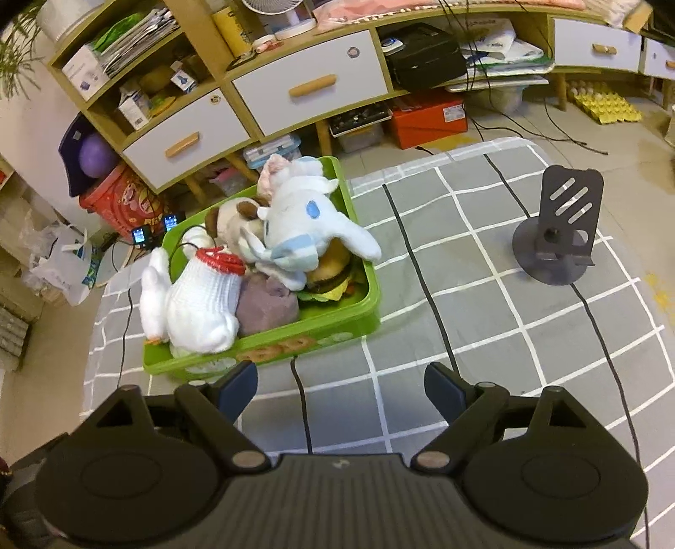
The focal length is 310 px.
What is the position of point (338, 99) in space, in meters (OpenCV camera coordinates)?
(-0.002, -0.513, 0.720)

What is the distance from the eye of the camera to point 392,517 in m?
0.040

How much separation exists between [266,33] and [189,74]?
0.877ft

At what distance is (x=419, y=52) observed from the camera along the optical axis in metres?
0.582

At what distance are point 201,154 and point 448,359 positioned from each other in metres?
0.865

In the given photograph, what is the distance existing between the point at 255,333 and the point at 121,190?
101.2 centimetres

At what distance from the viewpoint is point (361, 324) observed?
27.1 centimetres

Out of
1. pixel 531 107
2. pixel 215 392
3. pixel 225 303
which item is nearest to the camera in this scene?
pixel 215 392

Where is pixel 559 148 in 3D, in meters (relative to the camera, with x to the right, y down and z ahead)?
(0.662, -0.438, 0.702)

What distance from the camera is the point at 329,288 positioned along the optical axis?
11.14 inches

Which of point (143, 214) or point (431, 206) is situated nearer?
point (431, 206)

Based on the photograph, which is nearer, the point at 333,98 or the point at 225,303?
the point at 225,303

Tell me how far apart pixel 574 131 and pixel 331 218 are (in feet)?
3.395

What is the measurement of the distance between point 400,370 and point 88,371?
0.494 meters

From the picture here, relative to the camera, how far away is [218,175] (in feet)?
3.134

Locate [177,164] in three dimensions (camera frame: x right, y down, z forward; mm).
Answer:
(-488, -387, 800)

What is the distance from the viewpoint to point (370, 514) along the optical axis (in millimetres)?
41

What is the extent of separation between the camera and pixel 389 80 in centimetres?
68.2

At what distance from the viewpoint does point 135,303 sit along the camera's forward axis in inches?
16.64

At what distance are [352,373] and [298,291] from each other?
8.8 centimetres

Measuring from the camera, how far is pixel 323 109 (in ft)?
2.433

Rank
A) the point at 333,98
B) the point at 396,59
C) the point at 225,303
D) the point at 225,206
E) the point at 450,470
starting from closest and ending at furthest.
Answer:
the point at 450,470 → the point at 225,303 → the point at 225,206 → the point at 396,59 → the point at 333,98

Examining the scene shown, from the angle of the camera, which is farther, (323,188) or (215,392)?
(323,188)
